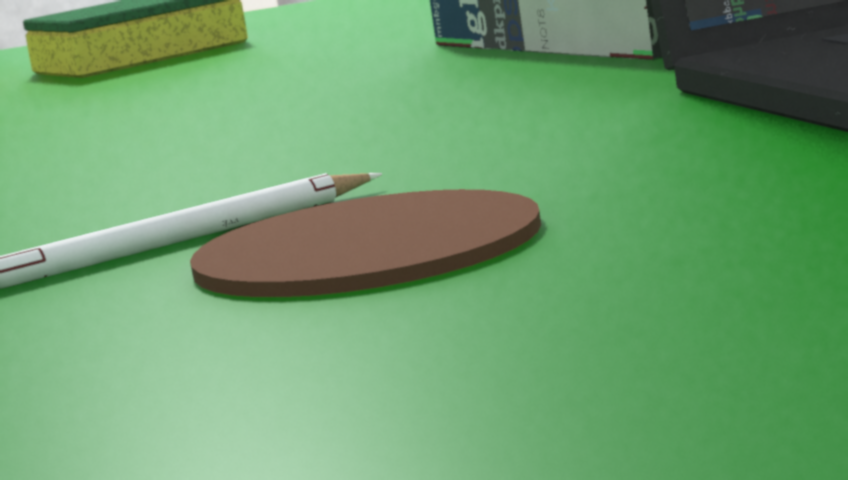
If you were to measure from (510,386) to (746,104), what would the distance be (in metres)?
0.274

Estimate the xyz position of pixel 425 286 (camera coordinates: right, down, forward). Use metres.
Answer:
(0.000, 0.011, 0.470)

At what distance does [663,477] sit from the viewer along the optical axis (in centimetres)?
32.2

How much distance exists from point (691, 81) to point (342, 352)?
0.280 meters

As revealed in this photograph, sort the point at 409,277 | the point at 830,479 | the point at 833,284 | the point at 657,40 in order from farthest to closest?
the point at 657,40, the point at 409,277, the point at 833,284, the point at 830,479

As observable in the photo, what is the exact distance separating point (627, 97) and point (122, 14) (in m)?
0.388

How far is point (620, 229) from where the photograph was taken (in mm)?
497

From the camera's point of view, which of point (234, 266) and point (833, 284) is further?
point (234, 266)

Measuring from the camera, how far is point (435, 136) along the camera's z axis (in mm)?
672

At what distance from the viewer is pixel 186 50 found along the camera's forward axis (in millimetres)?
1023

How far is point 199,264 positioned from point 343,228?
4.2 cm

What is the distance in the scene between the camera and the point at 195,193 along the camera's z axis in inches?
24.97

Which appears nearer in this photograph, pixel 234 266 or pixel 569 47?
pixel 234 266

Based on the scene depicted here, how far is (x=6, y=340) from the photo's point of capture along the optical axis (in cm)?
47.9

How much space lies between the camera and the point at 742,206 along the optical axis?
502 mm

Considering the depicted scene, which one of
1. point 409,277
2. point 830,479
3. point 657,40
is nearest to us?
point 830,479

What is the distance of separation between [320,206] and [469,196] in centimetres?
4.6

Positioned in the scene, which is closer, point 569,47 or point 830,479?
point 830,479

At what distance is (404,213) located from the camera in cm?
53.6

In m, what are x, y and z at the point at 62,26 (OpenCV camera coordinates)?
(-0.183, -0.108, 0.994)

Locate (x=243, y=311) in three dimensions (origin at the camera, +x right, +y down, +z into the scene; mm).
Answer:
(-43, 17, 472)

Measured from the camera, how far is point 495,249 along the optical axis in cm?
48.8

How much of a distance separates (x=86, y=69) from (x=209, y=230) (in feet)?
1.475
